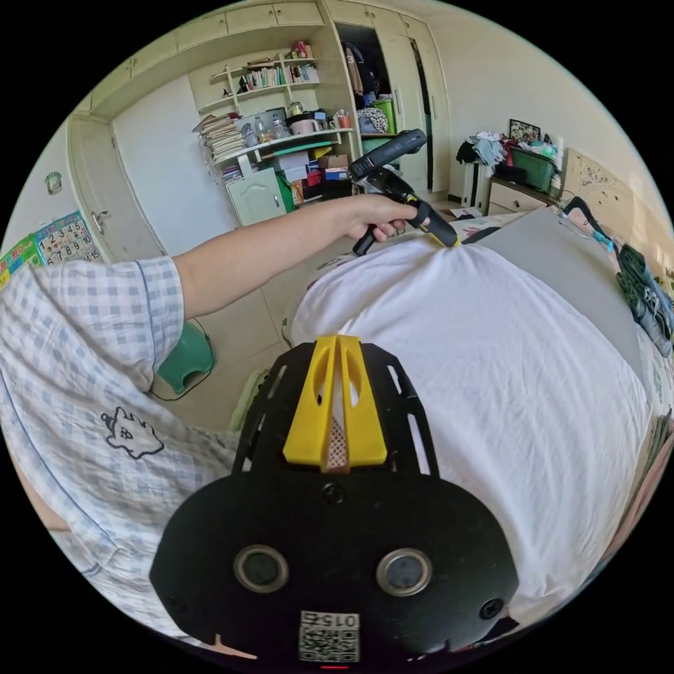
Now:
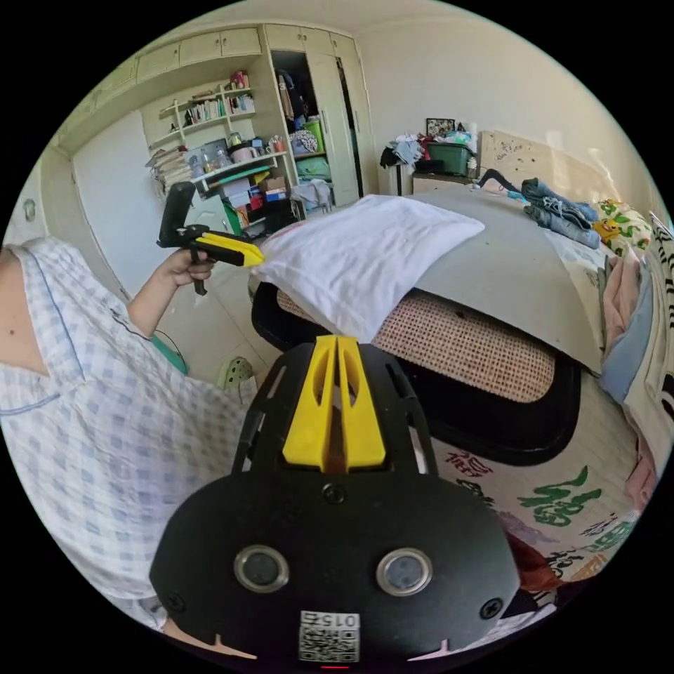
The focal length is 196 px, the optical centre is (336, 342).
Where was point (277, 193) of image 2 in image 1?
[338, 172]
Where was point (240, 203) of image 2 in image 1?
[296, 178]
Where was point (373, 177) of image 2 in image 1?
[445, 171]
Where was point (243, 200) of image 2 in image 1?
[300, 174]
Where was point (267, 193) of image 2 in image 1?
[327, 171]
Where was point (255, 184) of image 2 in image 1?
[314, 159]
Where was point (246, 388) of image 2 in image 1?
hidden
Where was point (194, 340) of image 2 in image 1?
[226, 325]
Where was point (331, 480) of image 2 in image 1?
on the gripper
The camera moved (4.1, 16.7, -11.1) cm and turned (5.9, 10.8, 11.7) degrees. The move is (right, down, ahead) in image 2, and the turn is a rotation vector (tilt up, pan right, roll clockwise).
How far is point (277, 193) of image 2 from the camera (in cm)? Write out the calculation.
In image 1: (338, 172)
Lens distortion: too large to triangulate
Estimated depth ≈ 158.7 cm
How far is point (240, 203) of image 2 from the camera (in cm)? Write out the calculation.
In image 1: (296, 178)
Lens distortion: too large to triangulate
Estimated depth ≈ 160.0 cm
